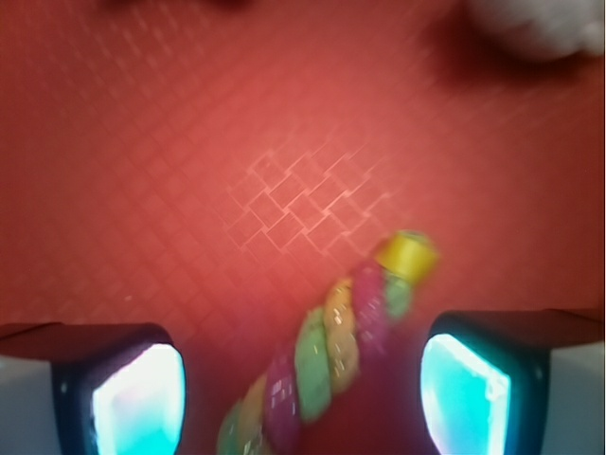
Which is at a greater distance from the camera, point (212,96) or point (234,438)?
Answer:
point (212,96)
camera to point (57,174) distance pls
Report lengths in millimetres. Roughly is fine. Spell it out.
Answer:
ninety-eight millimetres
dist point (548,126) to point (212,96) in millimetres? Roughly is fine. Spell it out.
Answer:
one hundred nine millimetres
depth from camera for point (347,172)
Report lengths in millimetres. Roughly is fine. Spell it out.
Answer:
ninety-four millimetres
depth from camera for point (461,115)
Report lengths in millimetres. Roughly is fine. Spell it out.
Answer:
ninety-five millimetres
How far away from the viewer does point (548,126) sit in millimetres? Roughly is fine. Spell it out.
Answer:
ninety-three millimetres
